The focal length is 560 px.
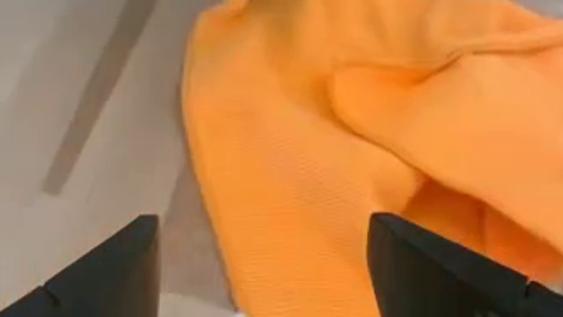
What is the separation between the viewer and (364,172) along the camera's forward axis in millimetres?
277

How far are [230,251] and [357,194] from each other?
2.75 inches

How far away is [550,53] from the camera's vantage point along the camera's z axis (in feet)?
1.323

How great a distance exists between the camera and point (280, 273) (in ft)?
0.753

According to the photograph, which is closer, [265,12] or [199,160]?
[199,160]

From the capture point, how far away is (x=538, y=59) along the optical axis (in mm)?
393

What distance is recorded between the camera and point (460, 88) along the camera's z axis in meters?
0.333

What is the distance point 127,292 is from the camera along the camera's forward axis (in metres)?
0.077

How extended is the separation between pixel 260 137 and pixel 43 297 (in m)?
0.207

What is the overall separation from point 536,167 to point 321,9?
152 mm

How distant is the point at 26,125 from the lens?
23.9 cm

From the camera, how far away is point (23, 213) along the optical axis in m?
0.212

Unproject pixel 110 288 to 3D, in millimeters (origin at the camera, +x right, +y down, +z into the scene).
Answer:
(-22, 17, 71)

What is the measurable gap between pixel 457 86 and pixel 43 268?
0.245m

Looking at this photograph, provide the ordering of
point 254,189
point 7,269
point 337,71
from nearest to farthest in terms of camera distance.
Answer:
point 7,269
point 254,189
point 337,71

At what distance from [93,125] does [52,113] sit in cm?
2.0

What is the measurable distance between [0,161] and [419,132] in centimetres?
20.5

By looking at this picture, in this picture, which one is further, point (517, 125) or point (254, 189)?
point (517, 125)

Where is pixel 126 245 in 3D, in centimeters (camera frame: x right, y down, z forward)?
(-2.5, 1.4, 8.7)

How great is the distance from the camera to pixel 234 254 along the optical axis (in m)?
0.229

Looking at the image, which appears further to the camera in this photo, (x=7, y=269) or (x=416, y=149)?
(x=416, y=149)

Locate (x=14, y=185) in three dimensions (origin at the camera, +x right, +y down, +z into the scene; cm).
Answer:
(-11.0, 1.1, 21.9)

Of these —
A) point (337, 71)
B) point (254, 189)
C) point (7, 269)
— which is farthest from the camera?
point (337, 71)
